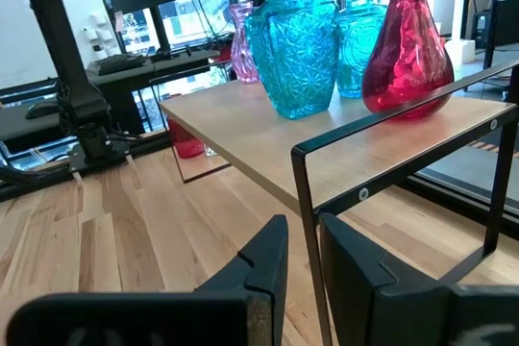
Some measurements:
Where does the red vase at [409, 68] lie vertically with respect to the gripper's line of approach, according to the wrist camera? -> 47 mm up.
Before grasping the ribbed pink vase at [243, 63], what lateral and vertical alignment move is needed? -> 58 mm left, 45 mm up.
Going 200 mm along the direction the fingers point: short of the red vase at [409, 68] still? True or false? -> False.
if the hand moves 820 mm straight ahead, does it still fall short of the ribbed pink vase at [243, 63]
True or false? -> False.
Say whether the red vase at [409, 68] is left of the gripper. True or false? -> False.
Please report the up or down distance, in the wrist camera image, between the gripper's pointing line and the large teal-blue vase at [292, 29]. -> 77 mm up.
The large teal-blue vase at [292, 29]: how far in front of the fingers, along the direction the hand points? -> Roughly 185 mm.
